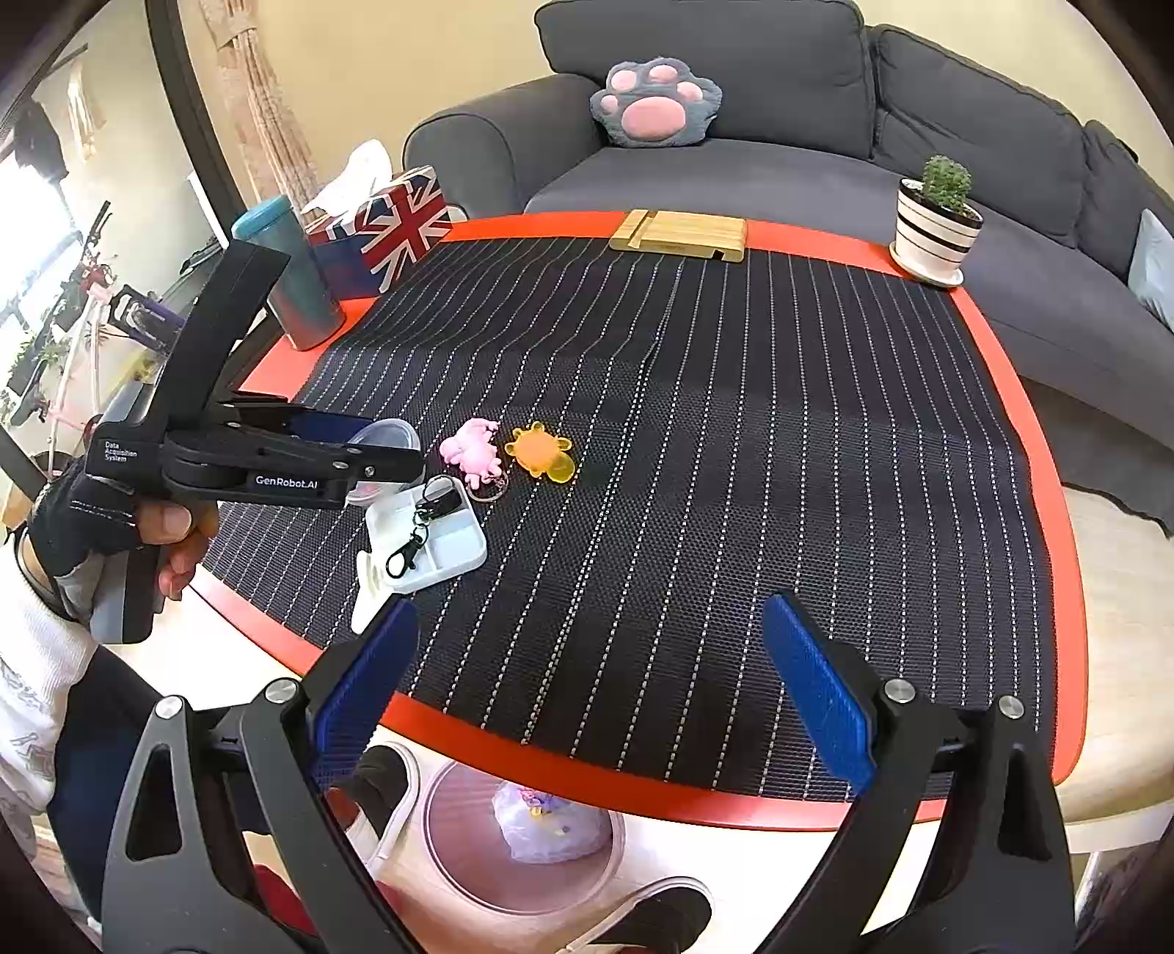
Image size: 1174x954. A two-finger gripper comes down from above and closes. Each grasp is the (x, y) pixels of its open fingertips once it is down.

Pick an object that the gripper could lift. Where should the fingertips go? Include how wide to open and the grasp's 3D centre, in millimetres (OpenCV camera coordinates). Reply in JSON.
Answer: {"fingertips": [[526, 487], [566, 430]], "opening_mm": 43, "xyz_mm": [-22, -10, 253]}

